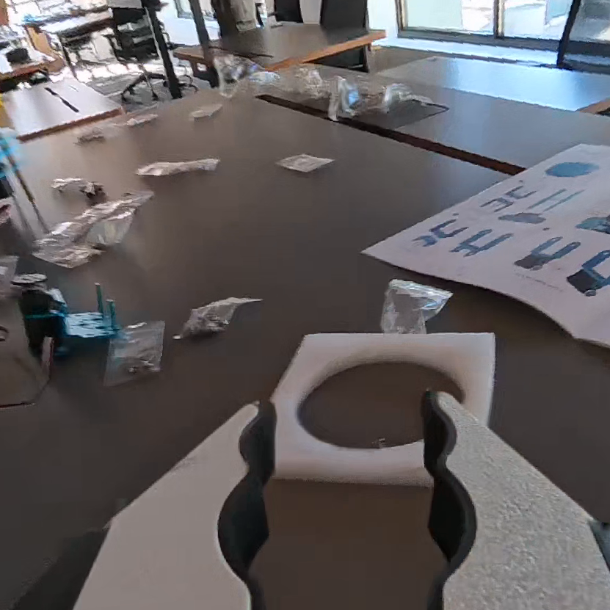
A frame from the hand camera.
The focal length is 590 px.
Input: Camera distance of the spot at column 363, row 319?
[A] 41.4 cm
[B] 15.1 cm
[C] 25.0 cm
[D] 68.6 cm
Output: A
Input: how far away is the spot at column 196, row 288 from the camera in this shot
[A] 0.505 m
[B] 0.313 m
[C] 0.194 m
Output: A
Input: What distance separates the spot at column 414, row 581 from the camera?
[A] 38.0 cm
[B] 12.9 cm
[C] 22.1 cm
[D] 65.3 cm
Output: C
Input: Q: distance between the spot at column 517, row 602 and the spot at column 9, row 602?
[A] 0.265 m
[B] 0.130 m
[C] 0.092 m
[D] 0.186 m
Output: A
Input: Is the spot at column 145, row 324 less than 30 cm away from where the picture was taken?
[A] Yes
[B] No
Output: B
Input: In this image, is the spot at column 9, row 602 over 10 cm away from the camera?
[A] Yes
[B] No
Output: A
